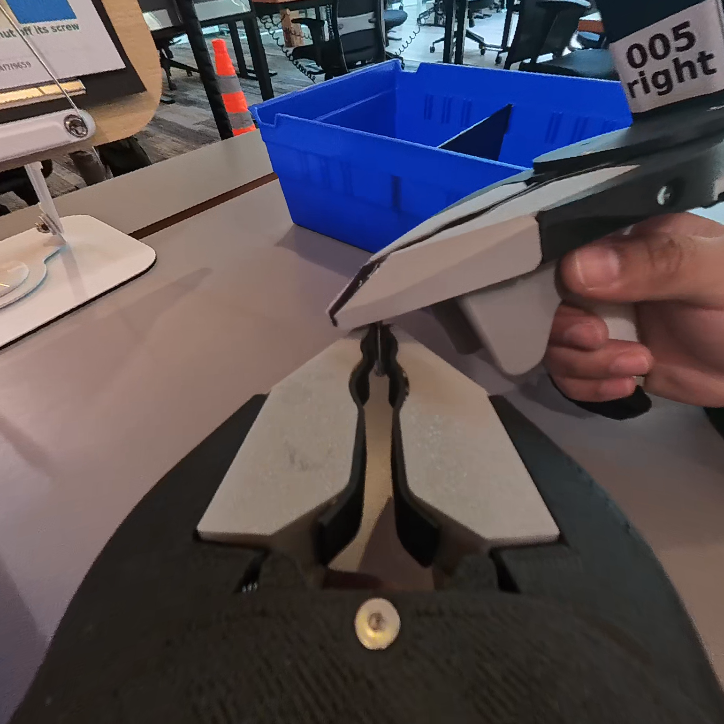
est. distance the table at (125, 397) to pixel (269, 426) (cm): 20.6
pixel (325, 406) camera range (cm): 9.3
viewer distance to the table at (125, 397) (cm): 24.9
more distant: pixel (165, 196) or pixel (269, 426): pixel (165, 196)
